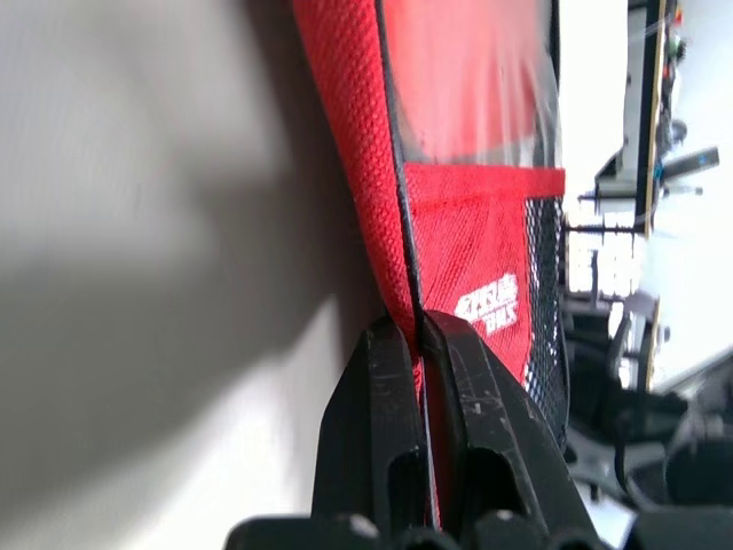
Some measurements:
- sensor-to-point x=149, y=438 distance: 0.092 m
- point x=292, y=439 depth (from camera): 0.123 m
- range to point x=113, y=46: 0.077 m
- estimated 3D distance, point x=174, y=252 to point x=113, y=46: 0.038 m
